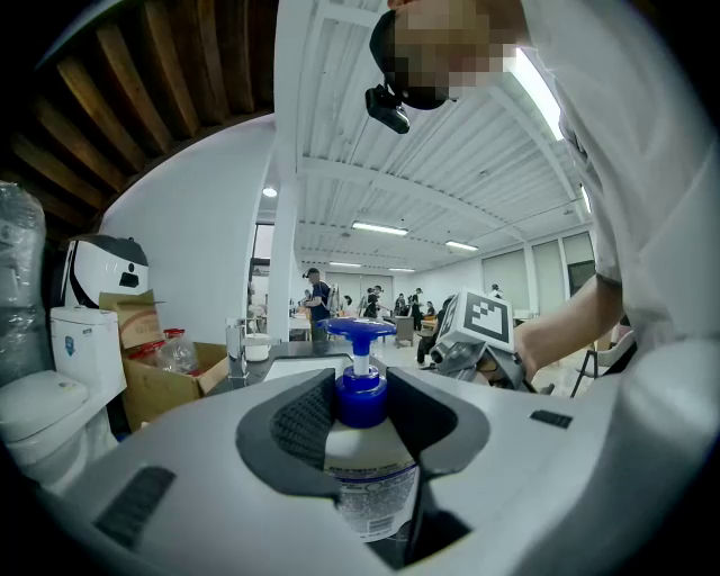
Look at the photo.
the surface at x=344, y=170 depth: 1.980 m
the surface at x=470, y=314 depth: 0.151 m
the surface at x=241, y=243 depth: 1.038 m
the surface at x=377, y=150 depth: 1.752 m
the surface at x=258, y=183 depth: 1.108 m
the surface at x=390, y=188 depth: 2.205 m
